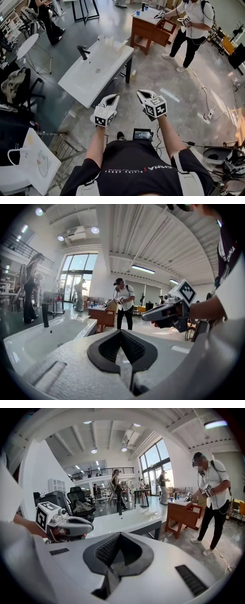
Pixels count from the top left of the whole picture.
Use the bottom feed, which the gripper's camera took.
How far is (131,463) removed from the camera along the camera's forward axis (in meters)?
6.295

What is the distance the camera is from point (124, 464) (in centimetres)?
613.1

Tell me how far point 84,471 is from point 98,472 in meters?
1.877

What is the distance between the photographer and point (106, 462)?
5.615 m

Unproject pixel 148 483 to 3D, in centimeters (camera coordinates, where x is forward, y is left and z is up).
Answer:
(516.9, -258.9, 203.5)

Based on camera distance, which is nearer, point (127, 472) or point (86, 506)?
point (86, 506)

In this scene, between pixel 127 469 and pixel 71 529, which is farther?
pixel 127 469

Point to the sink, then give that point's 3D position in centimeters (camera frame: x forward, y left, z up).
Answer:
(126,519), at (60.0, -5.1, -16.8)

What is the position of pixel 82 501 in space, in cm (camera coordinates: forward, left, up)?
(154.2, 115.8, 7.5)

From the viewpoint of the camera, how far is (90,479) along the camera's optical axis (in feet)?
18.029

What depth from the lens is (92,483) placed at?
5.731 meters

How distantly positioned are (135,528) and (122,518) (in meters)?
0.234

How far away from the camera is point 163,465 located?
124.68 inches

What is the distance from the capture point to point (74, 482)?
5104 millimetres

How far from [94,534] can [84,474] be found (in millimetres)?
7592

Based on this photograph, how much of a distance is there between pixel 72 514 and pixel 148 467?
624.8cm

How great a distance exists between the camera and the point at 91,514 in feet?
7.668

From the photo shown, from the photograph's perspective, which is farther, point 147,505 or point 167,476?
point 167,476
